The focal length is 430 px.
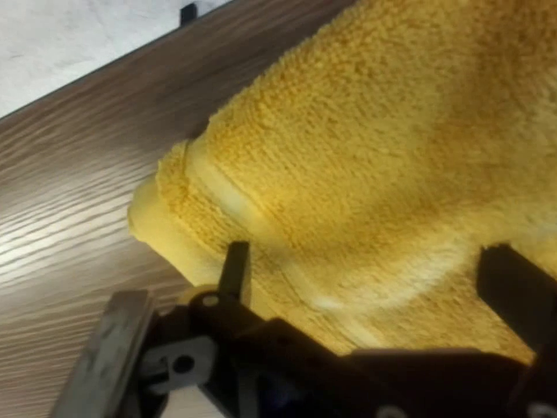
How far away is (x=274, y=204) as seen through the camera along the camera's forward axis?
0.479 feet

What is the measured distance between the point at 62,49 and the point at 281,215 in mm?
974

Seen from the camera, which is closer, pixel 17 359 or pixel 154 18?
pixel 17 359

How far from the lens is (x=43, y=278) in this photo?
0.228 metres

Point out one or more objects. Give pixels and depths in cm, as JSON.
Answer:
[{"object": "orange towel", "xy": [365, 133], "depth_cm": 13.4}, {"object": "dark brown wood-grain table", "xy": [57, 191], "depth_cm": 19.9}]

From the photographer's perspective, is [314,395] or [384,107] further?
[384,107]

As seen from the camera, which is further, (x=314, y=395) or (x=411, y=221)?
(x=411, y=221)

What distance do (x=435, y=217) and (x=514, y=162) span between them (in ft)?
0.096

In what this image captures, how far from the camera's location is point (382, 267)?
0.486ft

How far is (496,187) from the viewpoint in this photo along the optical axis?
0.437 ft

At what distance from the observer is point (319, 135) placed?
0.135m

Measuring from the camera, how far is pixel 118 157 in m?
0.184

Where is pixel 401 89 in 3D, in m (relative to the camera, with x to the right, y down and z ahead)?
(0.037, -0.036, 0.128)

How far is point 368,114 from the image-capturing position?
0.431ft

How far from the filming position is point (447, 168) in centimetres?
13.5

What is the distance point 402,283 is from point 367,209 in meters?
0.030

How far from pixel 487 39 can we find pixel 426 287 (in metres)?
0.082

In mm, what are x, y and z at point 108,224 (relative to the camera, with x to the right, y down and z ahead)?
(-79, 7, 202)
